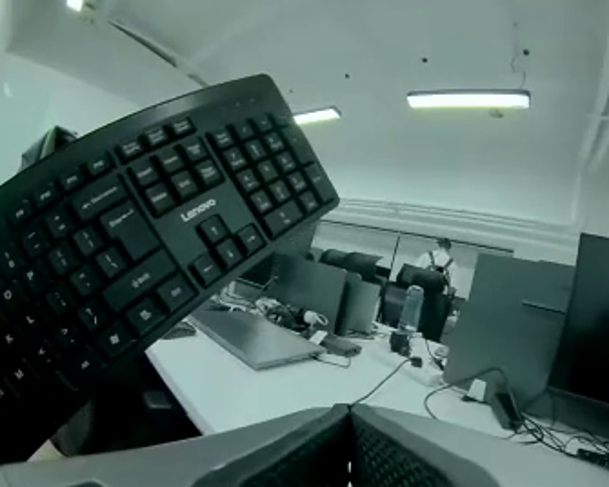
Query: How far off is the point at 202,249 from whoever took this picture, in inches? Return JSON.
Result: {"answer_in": 7.4}
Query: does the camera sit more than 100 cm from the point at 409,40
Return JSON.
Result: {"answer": true}
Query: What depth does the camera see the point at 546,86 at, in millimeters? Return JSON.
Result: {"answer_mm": 2013}
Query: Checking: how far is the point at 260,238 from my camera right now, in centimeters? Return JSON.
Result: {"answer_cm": 20.7}
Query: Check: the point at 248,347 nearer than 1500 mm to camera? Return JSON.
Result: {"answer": true}
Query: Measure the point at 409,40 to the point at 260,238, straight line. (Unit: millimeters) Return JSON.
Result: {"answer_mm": 3262}
